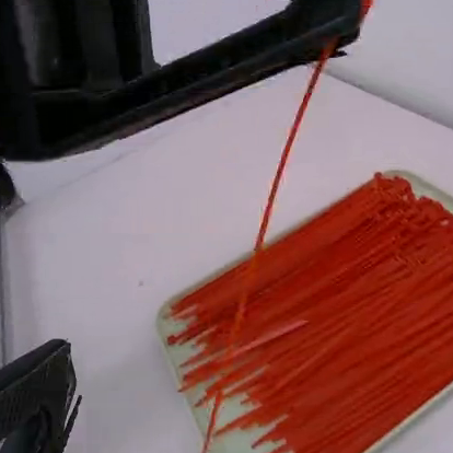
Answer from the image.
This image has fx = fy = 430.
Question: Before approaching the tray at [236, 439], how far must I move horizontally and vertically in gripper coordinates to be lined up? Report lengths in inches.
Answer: left by 1.5in / down by 10.9in

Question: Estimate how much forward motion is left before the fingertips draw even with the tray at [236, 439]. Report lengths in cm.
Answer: 17.6cm

